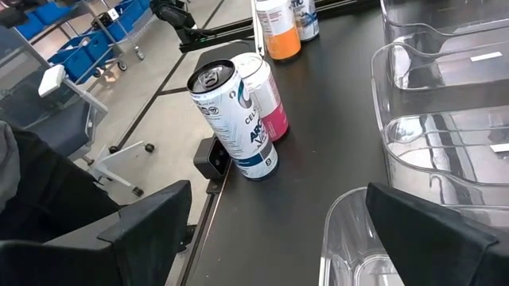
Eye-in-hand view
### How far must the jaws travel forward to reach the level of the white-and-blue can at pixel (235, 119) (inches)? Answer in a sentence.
The approach depth from the fingertips to the white-and-blue can at pixel (235, 119) is about 6.8 in.

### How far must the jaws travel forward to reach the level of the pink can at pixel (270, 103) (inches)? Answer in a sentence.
The approach depth from the fingertips to the pink can at pixel (270, 103) is about 9.4 in.

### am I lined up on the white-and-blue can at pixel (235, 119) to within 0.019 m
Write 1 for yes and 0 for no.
0

